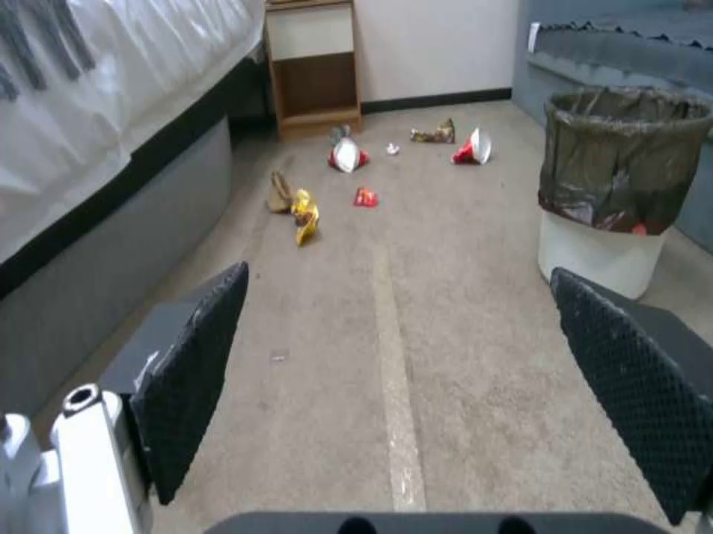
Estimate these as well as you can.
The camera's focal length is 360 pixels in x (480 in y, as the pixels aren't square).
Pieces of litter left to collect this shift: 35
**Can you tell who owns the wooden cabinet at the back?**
No, the photo can't show that.

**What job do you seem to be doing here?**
I seem to be picking up litter from the floor and putting it in the bin.

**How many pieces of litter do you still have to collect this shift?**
35 pieces

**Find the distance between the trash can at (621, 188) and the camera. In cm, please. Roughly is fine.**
55 cm

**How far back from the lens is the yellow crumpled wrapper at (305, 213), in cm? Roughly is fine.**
98 cm

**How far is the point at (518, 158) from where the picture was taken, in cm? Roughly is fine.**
125 cm

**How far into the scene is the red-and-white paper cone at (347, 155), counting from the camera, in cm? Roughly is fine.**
128 cm

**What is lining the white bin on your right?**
A dark, see-through plastic bag.

